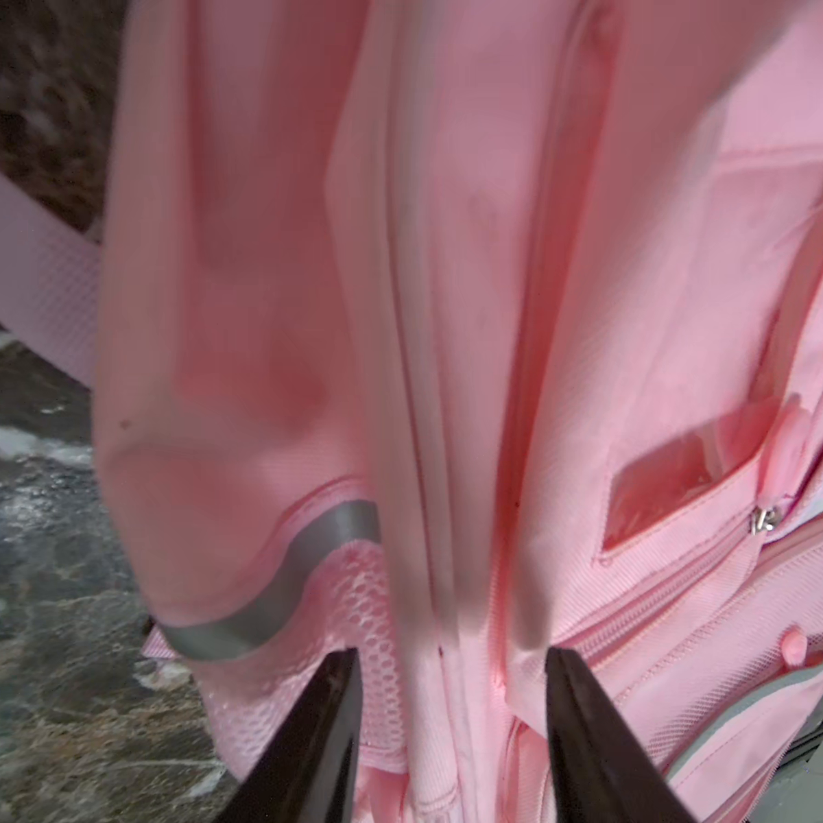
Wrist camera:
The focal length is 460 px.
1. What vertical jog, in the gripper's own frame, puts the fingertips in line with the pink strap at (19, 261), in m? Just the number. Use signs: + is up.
0.072
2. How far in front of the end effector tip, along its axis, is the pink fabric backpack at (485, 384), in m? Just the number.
0.019
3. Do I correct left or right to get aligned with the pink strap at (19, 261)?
left
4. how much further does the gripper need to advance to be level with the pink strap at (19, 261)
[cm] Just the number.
3.1
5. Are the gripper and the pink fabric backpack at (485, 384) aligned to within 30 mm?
Nope.
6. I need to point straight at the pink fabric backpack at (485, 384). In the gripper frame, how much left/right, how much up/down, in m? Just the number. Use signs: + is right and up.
[0.006, 0.052]
